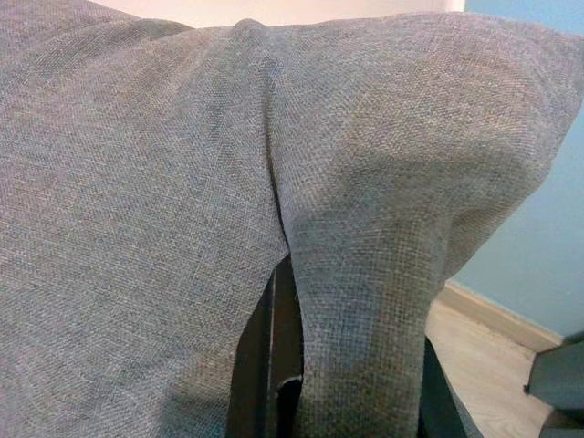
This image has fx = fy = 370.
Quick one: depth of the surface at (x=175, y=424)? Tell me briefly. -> Maybe 8.6 centimeters.
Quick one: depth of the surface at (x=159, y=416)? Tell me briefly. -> Maybe 8.7 centimeters.
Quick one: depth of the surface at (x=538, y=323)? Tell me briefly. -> Maybe 65.1 centimeters.
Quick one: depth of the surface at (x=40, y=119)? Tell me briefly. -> Maybe 12.5 centimeters.
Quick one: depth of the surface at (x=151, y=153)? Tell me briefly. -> Maybe 11.4 centimeters.
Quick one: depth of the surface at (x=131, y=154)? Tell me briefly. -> Maybe 11.4 centimeters.
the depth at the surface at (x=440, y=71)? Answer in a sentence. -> It's 9.0 centimeters away.
